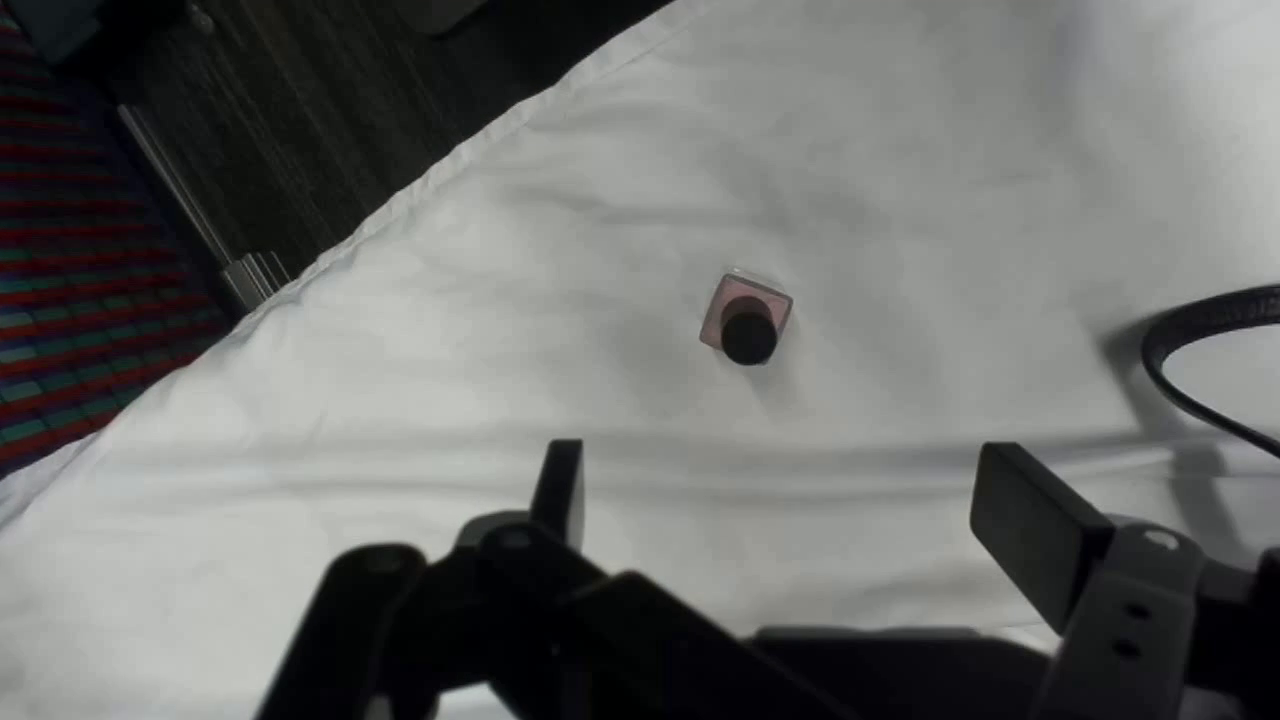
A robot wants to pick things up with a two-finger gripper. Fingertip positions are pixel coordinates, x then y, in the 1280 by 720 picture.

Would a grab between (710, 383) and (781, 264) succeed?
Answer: Yes

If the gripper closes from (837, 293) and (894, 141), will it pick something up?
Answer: No

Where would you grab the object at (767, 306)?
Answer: [[678, 334], [805, 310]]

